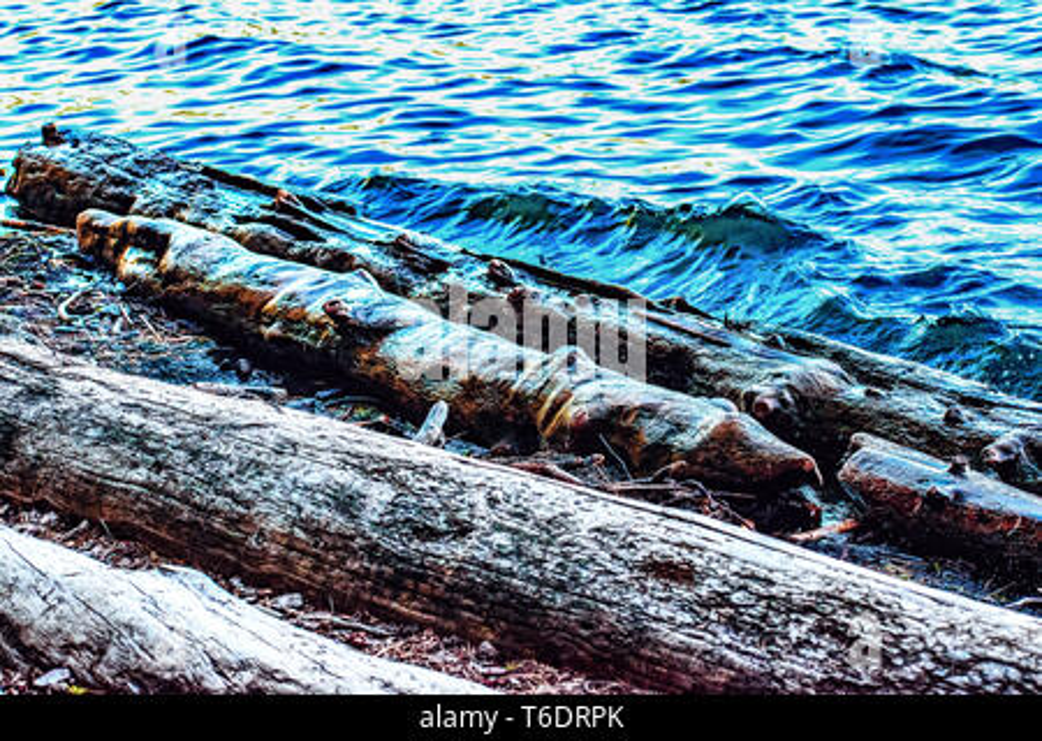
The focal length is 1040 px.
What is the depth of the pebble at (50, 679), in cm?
267.8
